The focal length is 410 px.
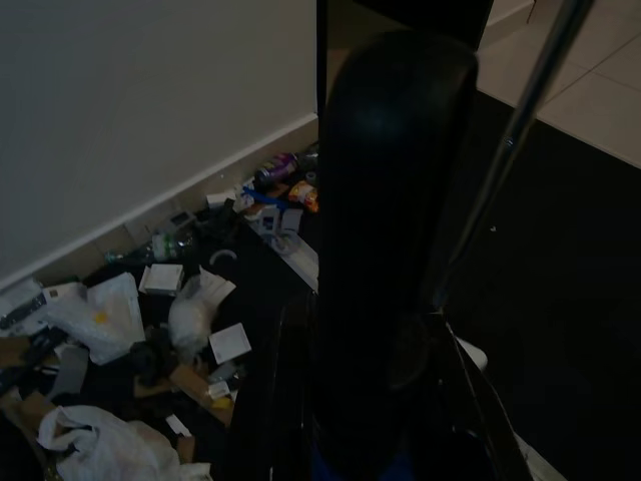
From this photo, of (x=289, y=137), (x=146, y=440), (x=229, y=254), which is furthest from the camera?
(x=289, y=137)

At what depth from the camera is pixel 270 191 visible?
0.946m

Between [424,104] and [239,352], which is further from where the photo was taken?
[239,352]

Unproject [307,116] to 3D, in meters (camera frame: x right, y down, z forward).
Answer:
(-0.038, -0.307, 1.006)

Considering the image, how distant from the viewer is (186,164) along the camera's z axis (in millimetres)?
848

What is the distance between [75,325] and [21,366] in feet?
0.401

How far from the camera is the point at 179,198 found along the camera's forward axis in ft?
2.862

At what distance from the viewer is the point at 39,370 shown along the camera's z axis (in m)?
0.707

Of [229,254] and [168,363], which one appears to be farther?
[229,254]

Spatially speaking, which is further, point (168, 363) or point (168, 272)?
point (168, 272)

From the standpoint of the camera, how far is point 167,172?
0.829 m

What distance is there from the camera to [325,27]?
0.886 meters

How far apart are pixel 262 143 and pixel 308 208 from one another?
0.190 metres

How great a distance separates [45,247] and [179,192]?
26.2cm

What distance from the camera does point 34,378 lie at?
2.303 ft

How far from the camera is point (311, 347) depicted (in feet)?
0.247

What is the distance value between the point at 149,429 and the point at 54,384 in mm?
197

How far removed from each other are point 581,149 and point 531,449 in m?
0.793

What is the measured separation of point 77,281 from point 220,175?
0.358 metres

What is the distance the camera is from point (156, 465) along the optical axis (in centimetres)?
59.2

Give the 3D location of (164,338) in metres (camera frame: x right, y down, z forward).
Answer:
(-0.276, 0.168, 0.714)

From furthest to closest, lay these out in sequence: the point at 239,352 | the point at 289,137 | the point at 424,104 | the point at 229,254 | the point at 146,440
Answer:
1. the point at 289,137
2. the point at 229,254
3. the point at 239,352
4. the point at 146,440
5. the point at 424,104

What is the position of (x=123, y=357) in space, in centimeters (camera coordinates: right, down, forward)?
(-35.4, 20.5, 72.5)
